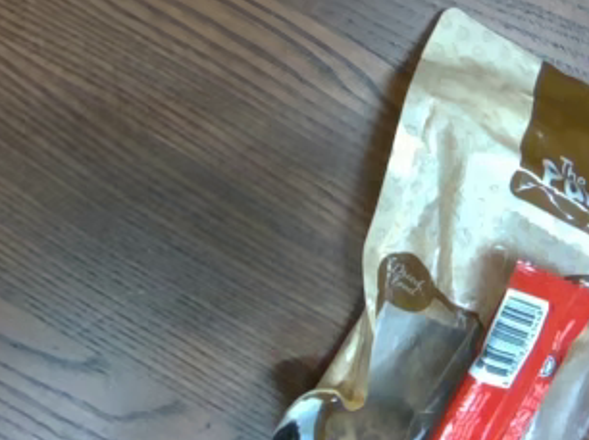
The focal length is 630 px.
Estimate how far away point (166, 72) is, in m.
0.246
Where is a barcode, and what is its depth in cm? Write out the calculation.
Position in the image: (522, 312)
Endpoints: (491, 384), (531, 294)
Apparent span = √((531 - 491)² + (384 - 294)²) = 98 px
Actual span ≈ 3.3 cm
Depth = focal length · actual span / apparent span = 630 · 3.3 / 98 = 21.2 cm
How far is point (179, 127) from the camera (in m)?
0.248
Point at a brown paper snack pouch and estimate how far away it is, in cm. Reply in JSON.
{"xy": [543, 179], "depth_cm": 21.2}
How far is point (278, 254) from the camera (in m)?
0.252
